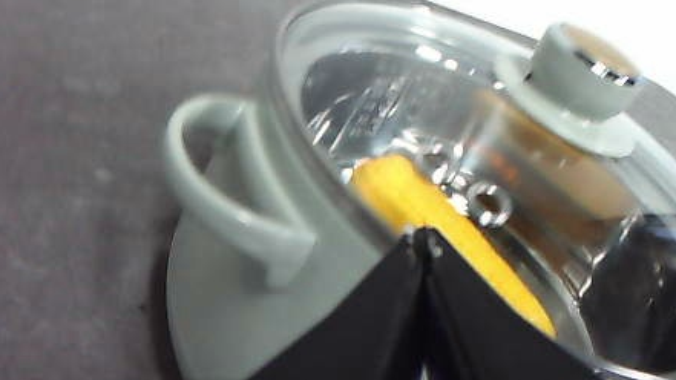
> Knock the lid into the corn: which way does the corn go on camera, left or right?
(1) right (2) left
(2) left
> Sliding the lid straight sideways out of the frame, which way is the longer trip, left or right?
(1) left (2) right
(1) left
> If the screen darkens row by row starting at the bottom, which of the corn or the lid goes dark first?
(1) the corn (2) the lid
(2) the lid
